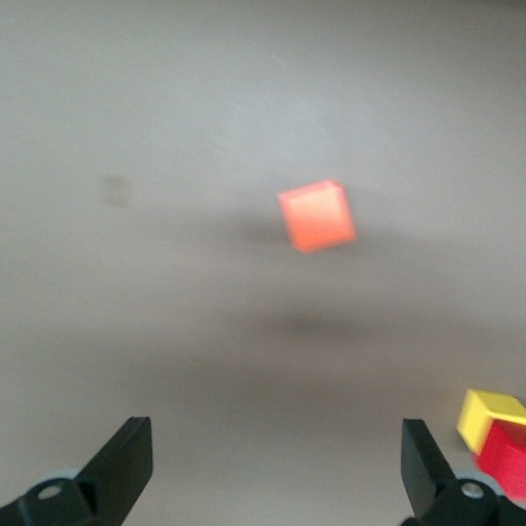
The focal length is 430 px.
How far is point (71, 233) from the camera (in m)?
0.415
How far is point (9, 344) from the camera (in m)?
0.437
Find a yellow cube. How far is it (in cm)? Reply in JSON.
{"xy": [494, 413], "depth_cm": 40.4}
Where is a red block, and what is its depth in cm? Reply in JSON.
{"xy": [521, 461], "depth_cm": 35.4}
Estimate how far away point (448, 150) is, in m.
0.401
